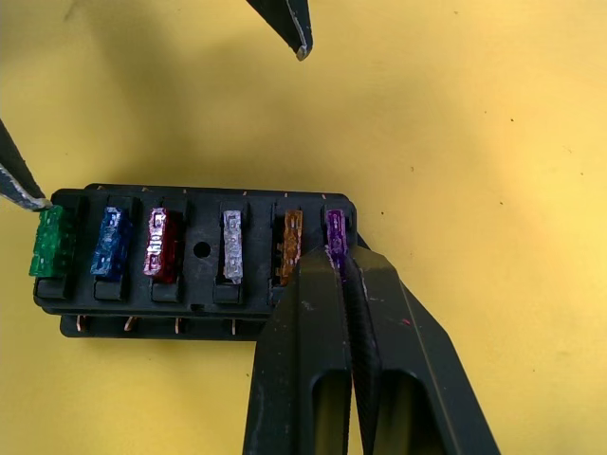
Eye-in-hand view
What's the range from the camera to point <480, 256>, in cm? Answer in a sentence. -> The depth of point <480, 256> is 13.1 cm.
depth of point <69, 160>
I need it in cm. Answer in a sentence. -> From where the picture was taken, point <69, 160> is about 13.6 cm away.
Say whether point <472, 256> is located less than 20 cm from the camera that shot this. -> yes
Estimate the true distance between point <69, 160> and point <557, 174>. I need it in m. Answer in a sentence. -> The Euclidean distance from point <69, 160> to point <557, 174> measures 0.183 m.
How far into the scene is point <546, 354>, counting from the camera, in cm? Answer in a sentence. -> The depth of point <546, 354> is 12.2 cm.
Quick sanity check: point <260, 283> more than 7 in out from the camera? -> no
